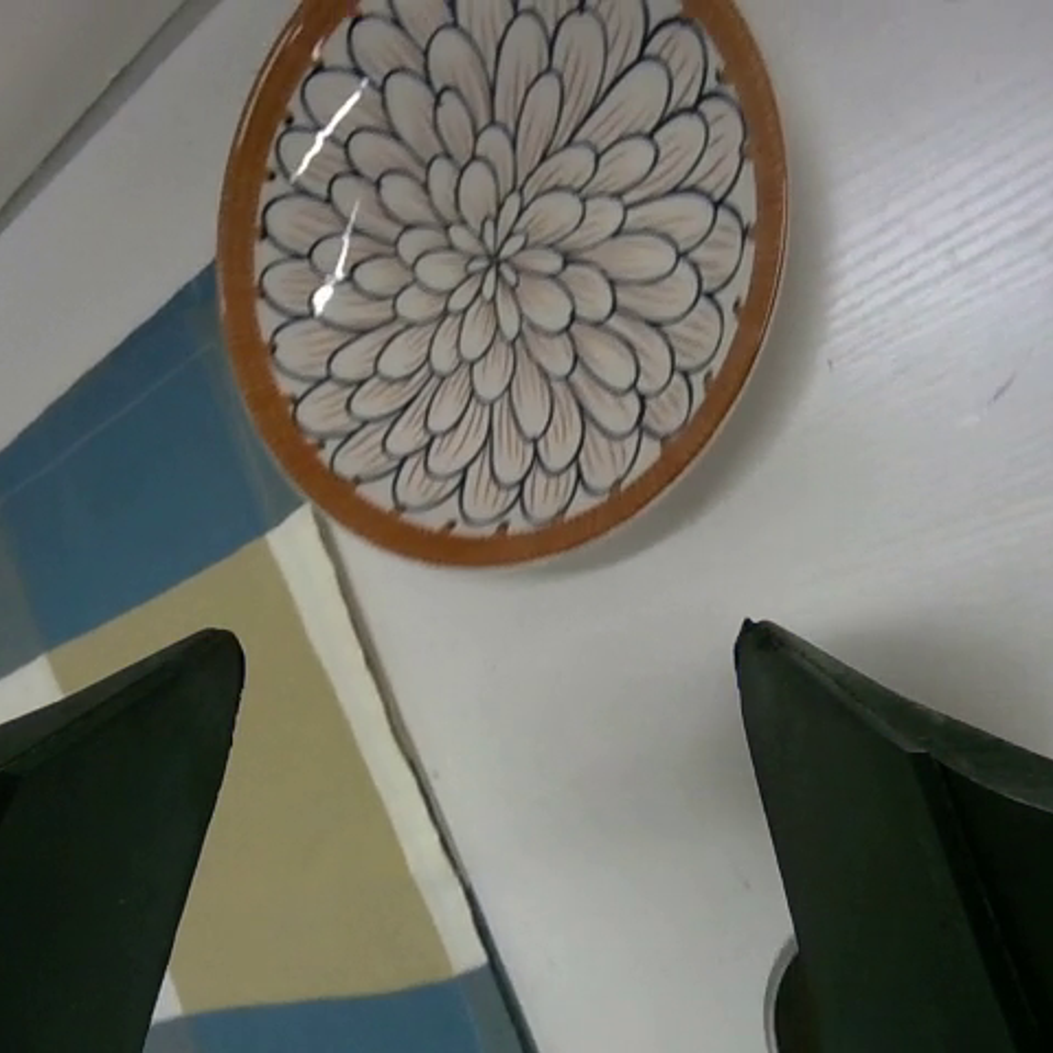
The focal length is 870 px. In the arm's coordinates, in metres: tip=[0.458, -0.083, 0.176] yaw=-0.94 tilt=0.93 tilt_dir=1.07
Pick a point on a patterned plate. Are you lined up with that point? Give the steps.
Patterned plate: pixel (505, 209)
Spot straight below the gripper: (727, 566)
Error right in the image ≈ -0.072 m
Error up in the image ≈ 0.120 m
Image right, in the arm's axes = (cos(yaw), sin(yaw)) = (cos(-0.94), sin(-0.94)) = (0.590, -0.808)
Image up, in the arm's axes = (-sin(yaw), cos(yaw)) = (0.808, 0.590)
Move = error right × image right + error up × image up = -0.072 × (0.590, -0.808) + 0.120 × (0.808, 0.590) = (0.054, 0.129) m
Target = tip + move = (0.458, -0.083) + (0.054, 0.129) = (0.512, 0.046) m
Length of the move = √(0.054² + 0.129²) = 0.140 m
Lined up (within 0.02 m)? 0.140 ≥ 0.02, so no
